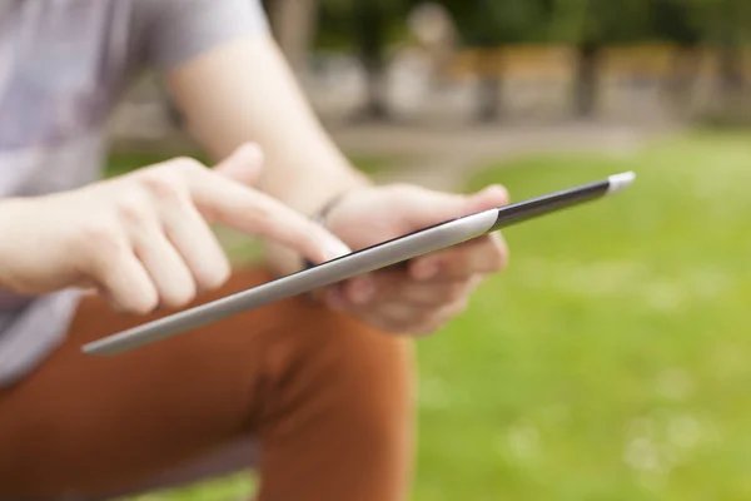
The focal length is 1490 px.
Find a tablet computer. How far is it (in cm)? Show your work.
Location: (357, 262)
Endpoints: (86, 352), (631, 175)
Size in the image = sqrt((631 - 86)**2 + (352 - 175)**2) = 573 px
Real size ~ 28.5 cm
Distance from the camera = focal length * real size / size in the image = 1490 * 28.5 / 573 = 74.1 cm
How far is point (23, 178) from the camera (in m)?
0.97
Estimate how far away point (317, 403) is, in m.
0.94
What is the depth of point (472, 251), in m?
0.89
